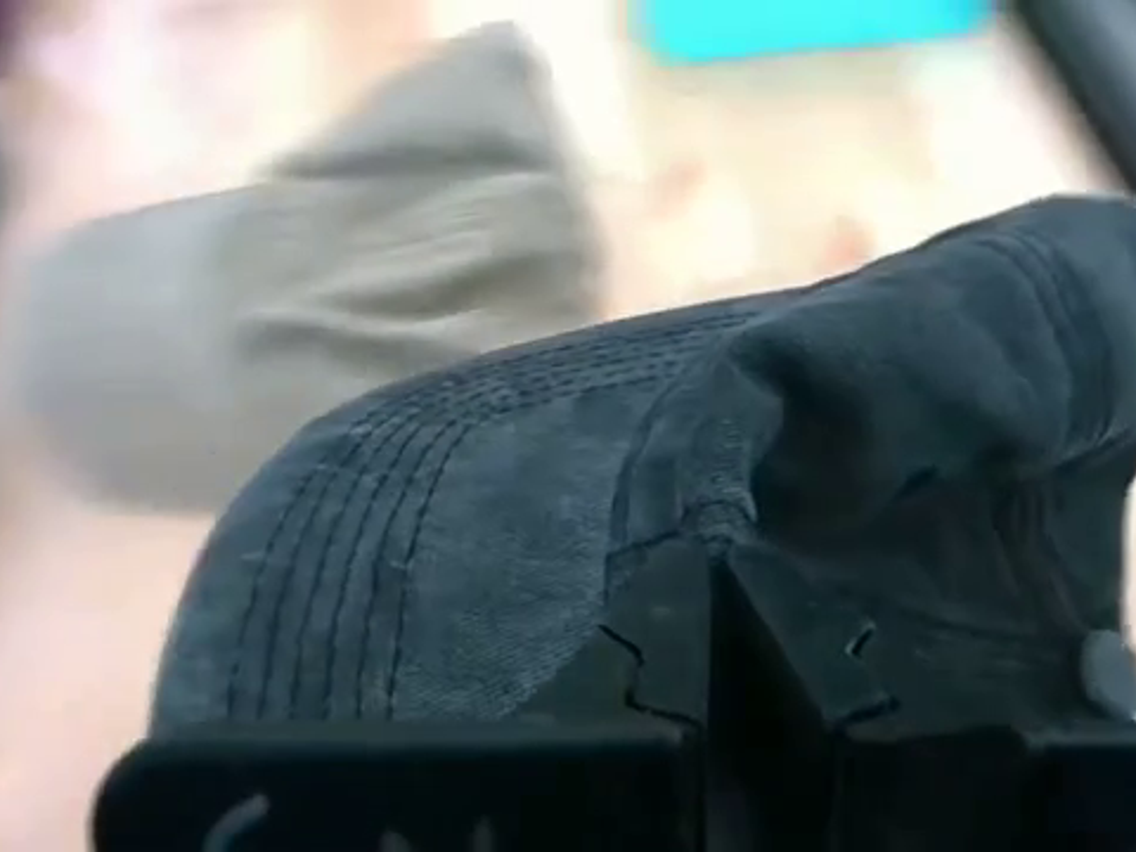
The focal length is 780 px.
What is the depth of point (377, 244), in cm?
26.1
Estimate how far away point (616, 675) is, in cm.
6.7
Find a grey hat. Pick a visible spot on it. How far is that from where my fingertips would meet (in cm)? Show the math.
Where the fingertips would meet: pixel (715, 567), depth: about 10.9 cm
Grey hat: pixel (235, 306), depth: about 25.4 cm
Forward = object depth - fingertip depth = 25.4 - 10.9 = 14.5 cm
Right of the fingertips: about -14.3 cm
Down from the fingertips: about -6.1 cm
Distance = sqrt(forward^2 + right^2 + down^2) = sqrt(14.5^2 + (-14.3)^2 + (-6.1)^2) = 21.3 cm
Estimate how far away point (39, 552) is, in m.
0.265
